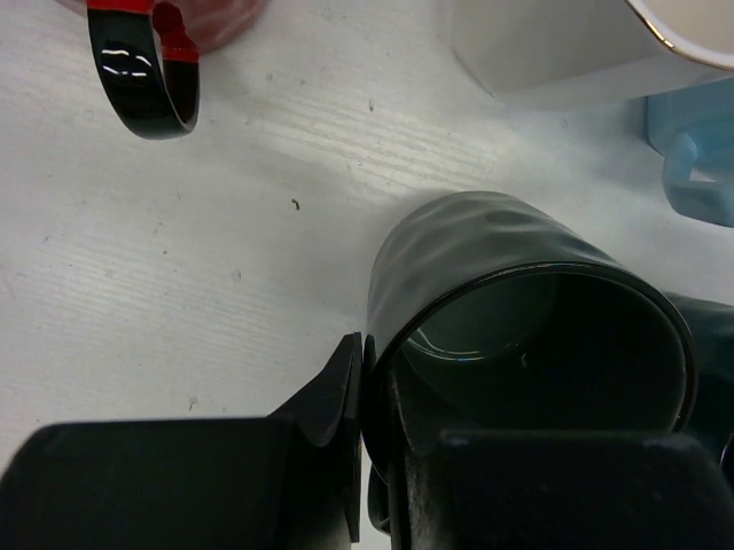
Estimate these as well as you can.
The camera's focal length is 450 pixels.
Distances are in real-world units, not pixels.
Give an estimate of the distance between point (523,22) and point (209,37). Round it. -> 11 cm.
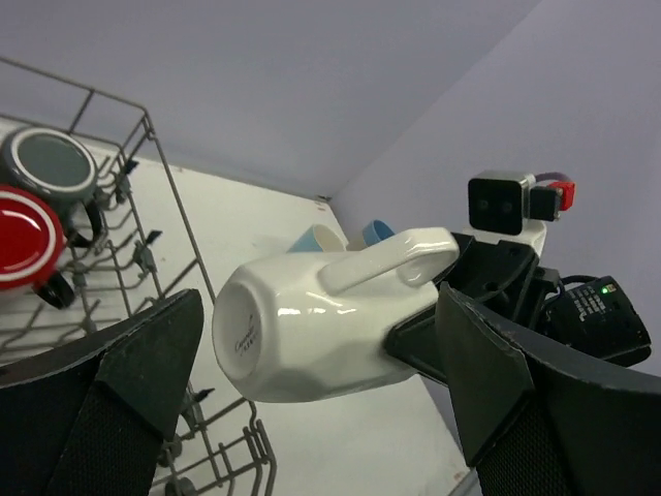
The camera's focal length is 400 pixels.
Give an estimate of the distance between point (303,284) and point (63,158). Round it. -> 35 cm.
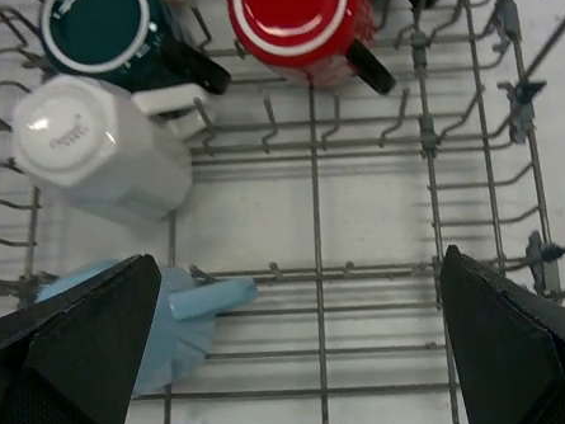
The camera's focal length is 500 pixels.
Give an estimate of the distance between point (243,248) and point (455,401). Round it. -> 20 cm.
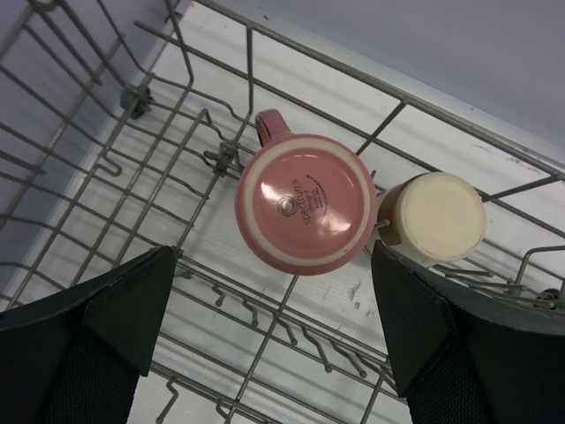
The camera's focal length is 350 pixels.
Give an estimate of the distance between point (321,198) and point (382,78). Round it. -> 27 cm.
